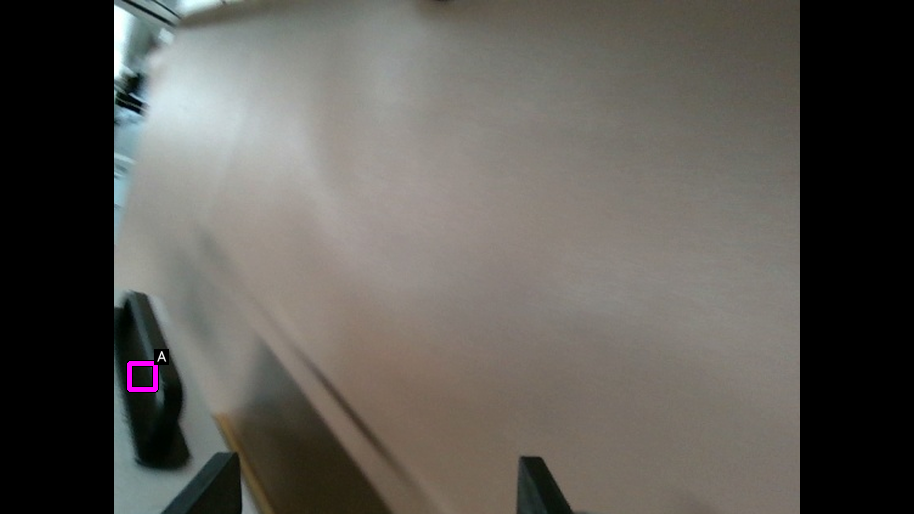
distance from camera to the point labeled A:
330 mm
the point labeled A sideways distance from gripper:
left 179 mm
